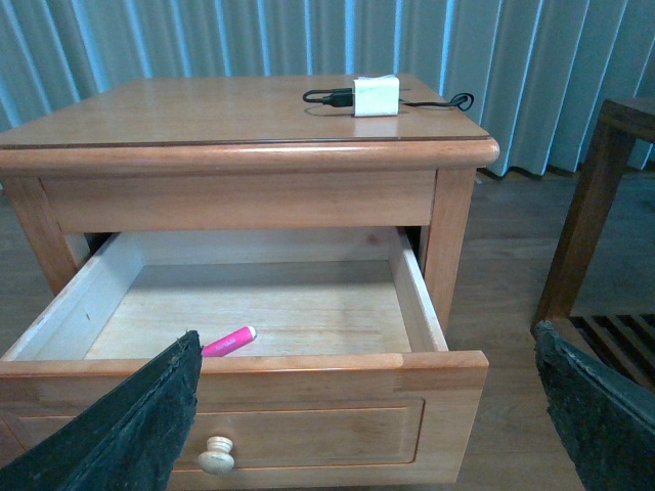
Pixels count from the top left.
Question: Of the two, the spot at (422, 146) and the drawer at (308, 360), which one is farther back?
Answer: The spot at (422, 146)

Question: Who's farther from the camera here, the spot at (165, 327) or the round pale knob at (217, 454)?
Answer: The spot at (165, 327)

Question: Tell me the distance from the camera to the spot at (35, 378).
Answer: 25.3 centimeters

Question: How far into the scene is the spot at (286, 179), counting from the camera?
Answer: 38.0 centimeters

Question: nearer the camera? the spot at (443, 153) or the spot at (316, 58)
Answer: The spot at (443, 153)

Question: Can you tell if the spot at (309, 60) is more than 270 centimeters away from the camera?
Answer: Nope

